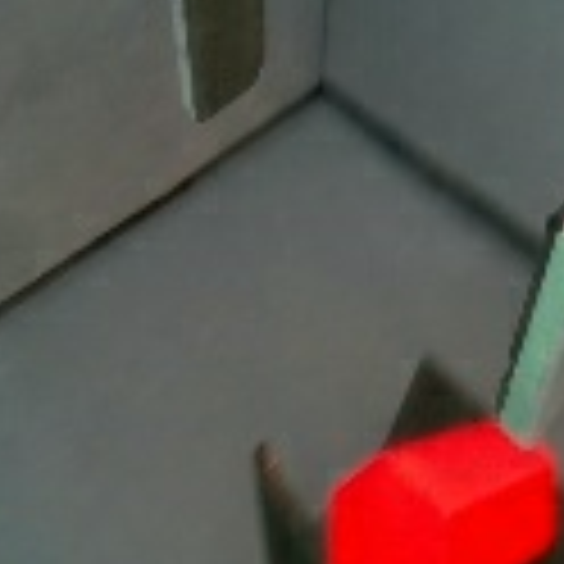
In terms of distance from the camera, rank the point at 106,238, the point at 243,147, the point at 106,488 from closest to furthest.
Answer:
the point at 106,488, the point at 106,238, the point at 243,147

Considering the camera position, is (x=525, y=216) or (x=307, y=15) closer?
(x=525, y=216)

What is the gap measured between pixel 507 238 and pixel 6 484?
0.305 meters

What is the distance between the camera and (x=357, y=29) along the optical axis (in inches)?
20.41

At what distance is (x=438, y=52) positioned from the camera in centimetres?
47.8

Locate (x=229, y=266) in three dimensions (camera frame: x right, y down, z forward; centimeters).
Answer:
(-3.1, -0.7, 44.0)

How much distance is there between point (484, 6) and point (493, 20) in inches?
0.40

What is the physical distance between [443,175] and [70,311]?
24.2 cm

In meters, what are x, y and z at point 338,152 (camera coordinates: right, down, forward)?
(0.040, -0.066, 0.498)

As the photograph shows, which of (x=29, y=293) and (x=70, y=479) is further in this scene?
(x=29, y=293)

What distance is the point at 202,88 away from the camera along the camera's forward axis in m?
0.168

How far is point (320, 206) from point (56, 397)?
186 mm

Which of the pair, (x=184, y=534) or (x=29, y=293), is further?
(x=29, y=293)

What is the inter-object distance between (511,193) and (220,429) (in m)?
0.209

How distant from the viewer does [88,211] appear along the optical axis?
1.469 feet

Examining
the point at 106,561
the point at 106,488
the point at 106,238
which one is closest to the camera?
the point at 106,561

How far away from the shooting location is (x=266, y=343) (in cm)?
40.2

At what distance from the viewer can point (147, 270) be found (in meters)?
0.441

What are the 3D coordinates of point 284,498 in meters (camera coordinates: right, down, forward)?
(0.001, 0.062, 0.266)

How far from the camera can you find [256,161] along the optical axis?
49.6 centimetres

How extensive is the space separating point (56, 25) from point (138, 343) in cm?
15.8

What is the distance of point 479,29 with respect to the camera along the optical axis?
1.518ft

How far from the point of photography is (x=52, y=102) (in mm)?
444
